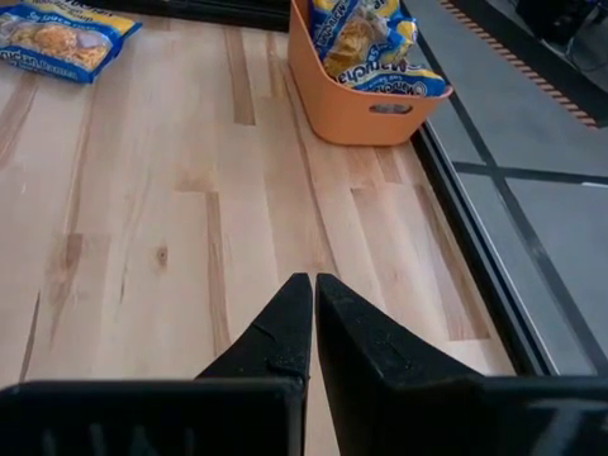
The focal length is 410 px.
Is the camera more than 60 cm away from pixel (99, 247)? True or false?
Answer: False
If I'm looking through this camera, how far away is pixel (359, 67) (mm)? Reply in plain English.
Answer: The depth of pixel (359, 67) is 409 mm.
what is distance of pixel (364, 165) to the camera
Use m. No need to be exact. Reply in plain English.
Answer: In camera coordinates, pixel (364, 165) has a depth of 0.45 m.
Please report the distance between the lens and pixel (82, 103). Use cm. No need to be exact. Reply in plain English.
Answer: The distance between the lens and pixel (82, 103) is 40 cm.
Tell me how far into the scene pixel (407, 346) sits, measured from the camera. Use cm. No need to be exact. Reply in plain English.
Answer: In camera coordinates, pixel (407, 346) has a depth of 7 cm.
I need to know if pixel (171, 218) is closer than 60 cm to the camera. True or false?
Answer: True
